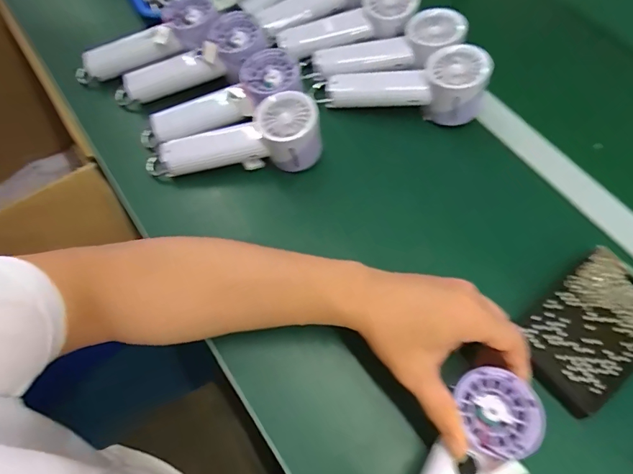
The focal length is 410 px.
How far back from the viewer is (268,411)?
388 millimetres

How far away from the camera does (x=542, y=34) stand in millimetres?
987

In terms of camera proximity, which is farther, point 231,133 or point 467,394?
point 231,133

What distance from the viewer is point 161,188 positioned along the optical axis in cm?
47.0

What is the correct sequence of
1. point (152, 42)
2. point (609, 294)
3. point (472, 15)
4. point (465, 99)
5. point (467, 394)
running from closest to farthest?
point (467, 394) < point (609, 294) < point (465, 99) < point (152, 42) < point (472, 15)

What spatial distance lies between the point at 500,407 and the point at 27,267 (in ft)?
1.250

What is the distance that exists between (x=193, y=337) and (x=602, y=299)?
1.249 ft

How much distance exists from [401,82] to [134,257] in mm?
344

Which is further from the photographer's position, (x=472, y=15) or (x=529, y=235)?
(x=472, y=15)

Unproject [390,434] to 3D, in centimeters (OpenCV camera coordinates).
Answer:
(6.6, 17.7, 37.3)

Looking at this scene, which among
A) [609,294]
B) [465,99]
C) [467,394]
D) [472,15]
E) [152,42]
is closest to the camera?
[467,394]

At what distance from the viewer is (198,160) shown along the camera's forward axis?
0.445 m

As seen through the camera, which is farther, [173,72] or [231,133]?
[173,72]

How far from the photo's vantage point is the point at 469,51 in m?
0.453

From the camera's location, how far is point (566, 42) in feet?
3.264

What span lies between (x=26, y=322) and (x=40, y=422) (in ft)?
0.313

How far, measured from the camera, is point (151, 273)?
13.79 inches

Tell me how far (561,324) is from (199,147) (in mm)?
398

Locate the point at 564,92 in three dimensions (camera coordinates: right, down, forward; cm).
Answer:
(61.7, -36.3, 106.7)

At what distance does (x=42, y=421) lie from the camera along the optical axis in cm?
31.8

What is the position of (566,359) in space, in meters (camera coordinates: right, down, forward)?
(0.221, 0.109, 0.379)

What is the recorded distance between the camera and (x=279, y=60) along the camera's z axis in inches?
18.07

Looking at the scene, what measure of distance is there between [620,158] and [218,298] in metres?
1.179
